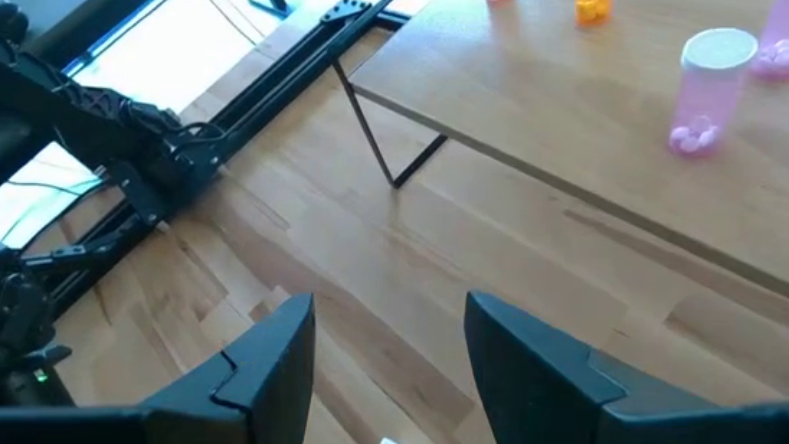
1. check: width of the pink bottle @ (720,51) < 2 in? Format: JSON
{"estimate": true}
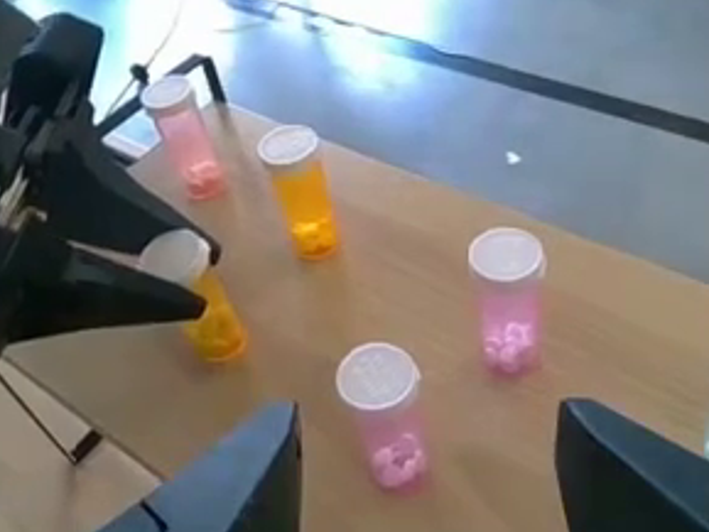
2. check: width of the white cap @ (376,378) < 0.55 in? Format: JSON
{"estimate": false}
